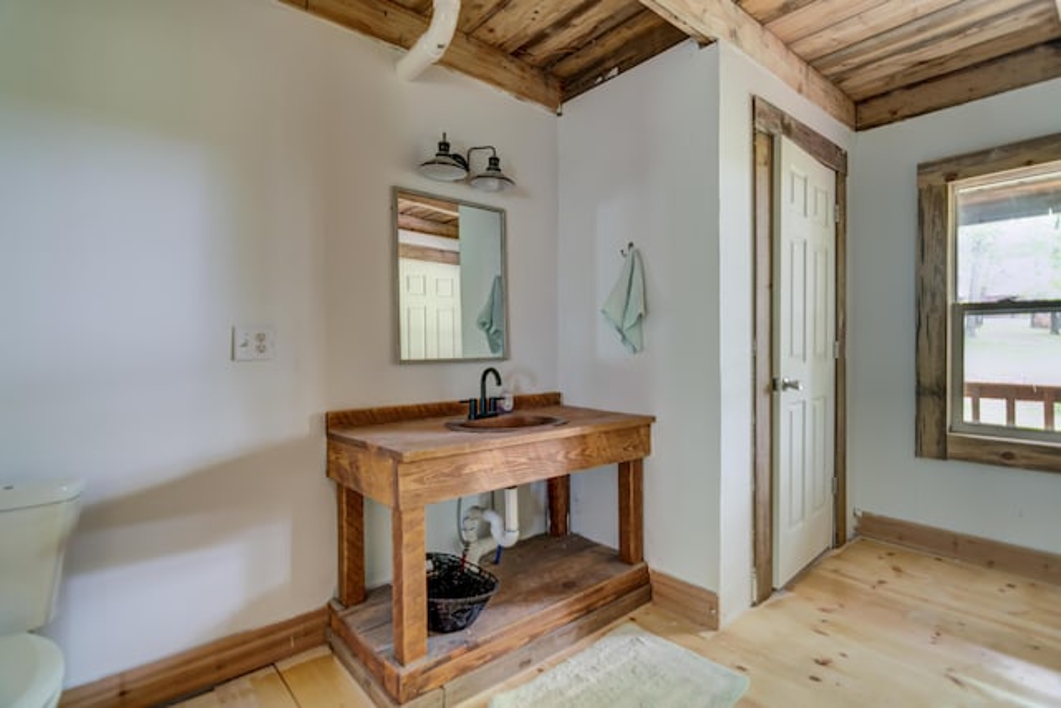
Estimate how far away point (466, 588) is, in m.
1.893
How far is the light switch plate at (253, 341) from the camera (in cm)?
178.0
